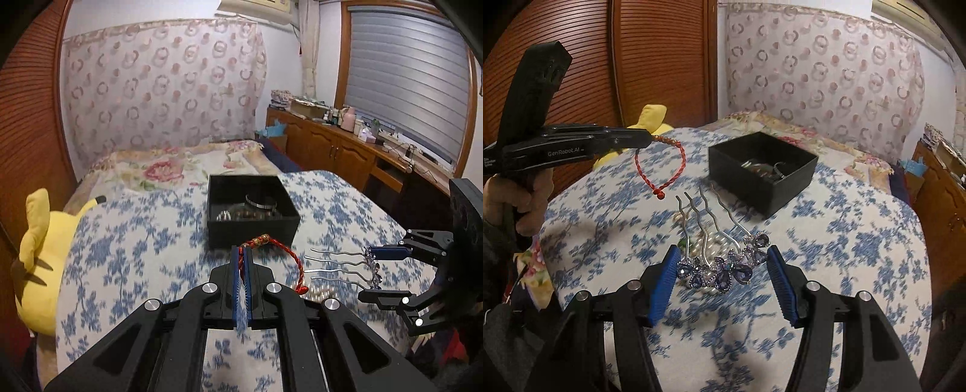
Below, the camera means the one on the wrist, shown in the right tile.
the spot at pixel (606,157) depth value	21.8 inches
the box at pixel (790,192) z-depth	9.9 inches
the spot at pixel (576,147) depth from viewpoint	3.6 inches
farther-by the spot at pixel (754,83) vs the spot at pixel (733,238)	62.8 inches
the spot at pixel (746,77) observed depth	71.5 inches
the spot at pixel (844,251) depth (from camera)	7.8 inches
